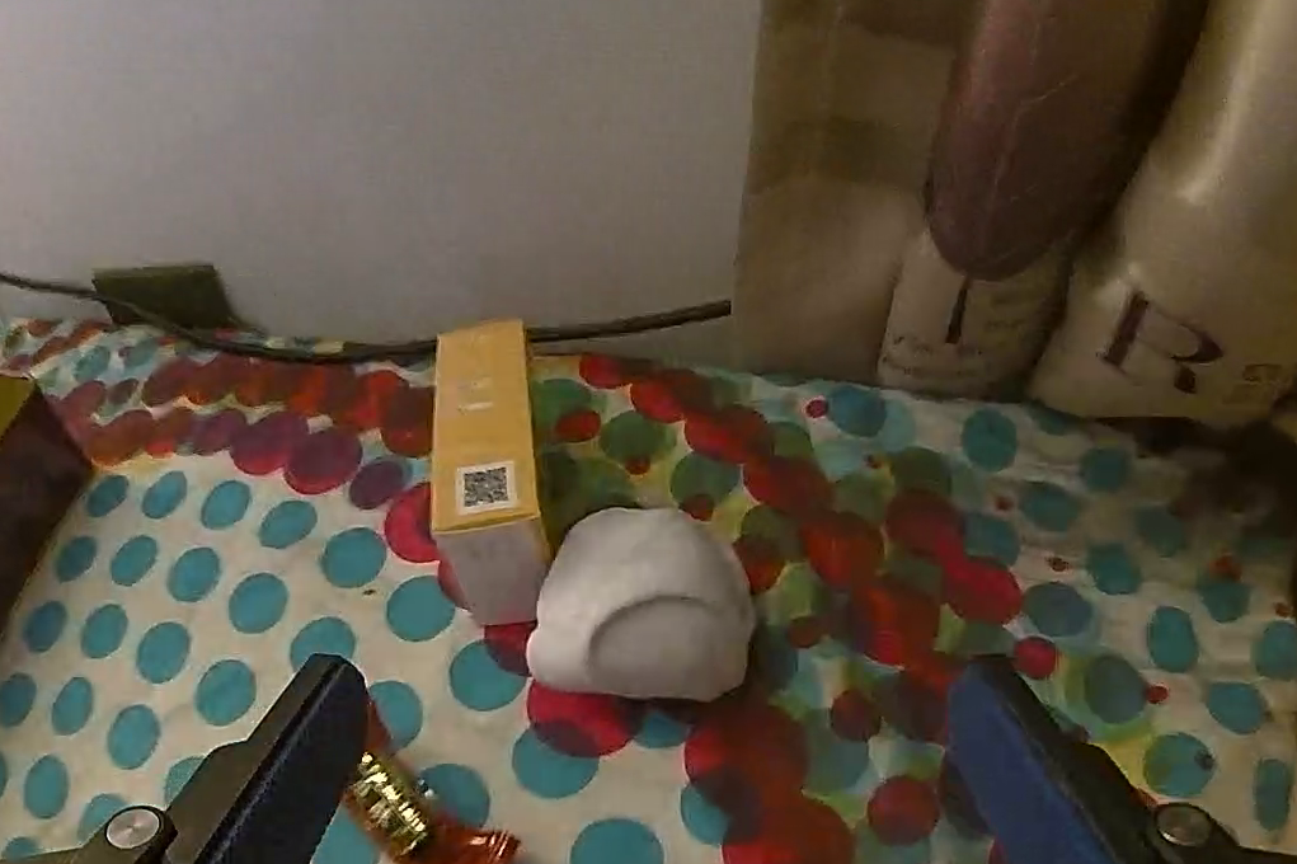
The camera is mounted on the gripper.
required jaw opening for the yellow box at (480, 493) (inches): 1.2
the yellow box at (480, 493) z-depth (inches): 8.2
